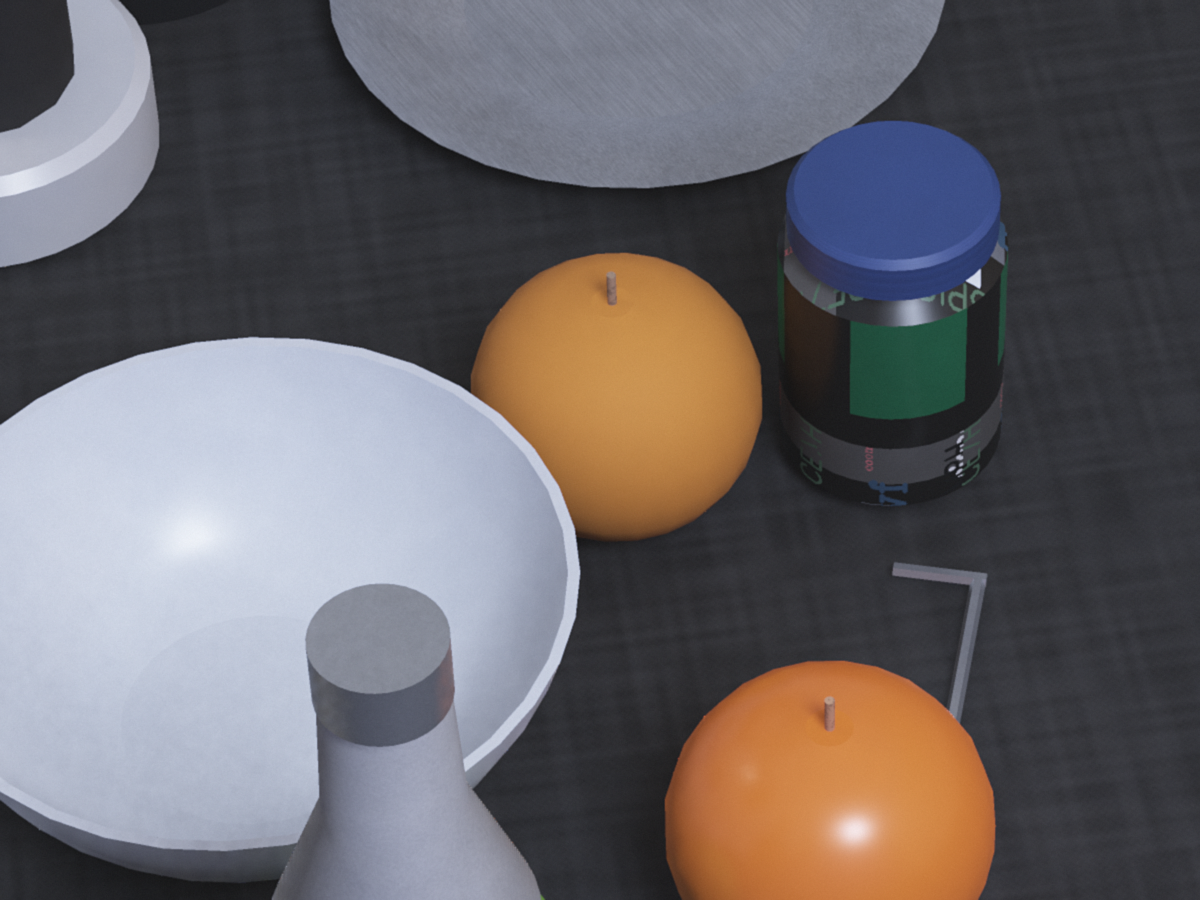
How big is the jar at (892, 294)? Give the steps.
Physical span ~ 10.5 cm
Edge pixels: (892, 121), (892, 505)
Span in the image = 505 - 121 = 384 px
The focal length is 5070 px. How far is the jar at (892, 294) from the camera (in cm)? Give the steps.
Depth = focal length * physical span / span in the image = 5070 * 10.5 / 384 = 138.6 cm
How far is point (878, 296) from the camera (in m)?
1.313
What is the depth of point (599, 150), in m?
1.458
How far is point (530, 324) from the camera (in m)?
1.334
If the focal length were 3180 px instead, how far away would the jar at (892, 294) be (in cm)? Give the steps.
Depth = focal length * physical span / span in the image = 3180 * 10.5 / 384 = 87.0 cm
